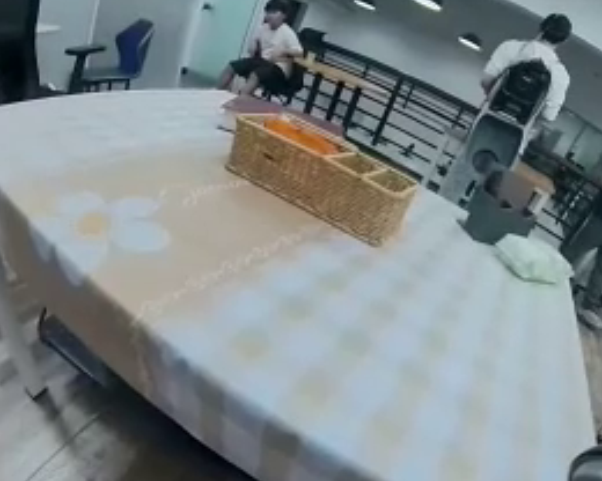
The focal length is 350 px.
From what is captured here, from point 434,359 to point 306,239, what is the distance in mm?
246

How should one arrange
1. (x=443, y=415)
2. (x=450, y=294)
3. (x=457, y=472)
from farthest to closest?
(x=450, y=294)
(x=443, y=415)
(x=457, y=472)

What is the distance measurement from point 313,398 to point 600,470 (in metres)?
0.234

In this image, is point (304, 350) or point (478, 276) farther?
point (478, 276)

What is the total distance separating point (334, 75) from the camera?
351.7cm

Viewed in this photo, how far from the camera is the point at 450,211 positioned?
83.2 centimetres

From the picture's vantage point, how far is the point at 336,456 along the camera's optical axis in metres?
0.235

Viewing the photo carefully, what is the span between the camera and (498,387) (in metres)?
0.323

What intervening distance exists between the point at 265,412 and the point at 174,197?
351 millimetres

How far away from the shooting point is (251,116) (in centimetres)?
64.3

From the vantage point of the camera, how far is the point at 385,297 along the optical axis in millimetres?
432

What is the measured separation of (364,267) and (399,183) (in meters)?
0.205

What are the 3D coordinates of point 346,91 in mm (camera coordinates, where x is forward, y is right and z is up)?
(3962, 408, 1645)

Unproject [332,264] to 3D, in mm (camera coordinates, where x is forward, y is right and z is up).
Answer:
(469, 39, -31)

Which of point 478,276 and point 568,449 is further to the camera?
point 478,276

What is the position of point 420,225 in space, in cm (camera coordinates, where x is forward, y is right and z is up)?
(68.5, 23.0, 3.7)

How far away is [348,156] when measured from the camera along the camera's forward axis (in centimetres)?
62.6

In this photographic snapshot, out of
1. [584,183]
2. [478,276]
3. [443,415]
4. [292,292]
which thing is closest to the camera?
[443,415]

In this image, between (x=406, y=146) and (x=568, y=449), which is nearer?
(x=568, y=449)

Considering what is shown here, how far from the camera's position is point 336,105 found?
395.2 cm

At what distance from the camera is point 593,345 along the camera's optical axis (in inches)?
74.34

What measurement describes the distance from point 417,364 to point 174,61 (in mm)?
4438

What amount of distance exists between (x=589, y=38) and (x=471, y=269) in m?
3.683
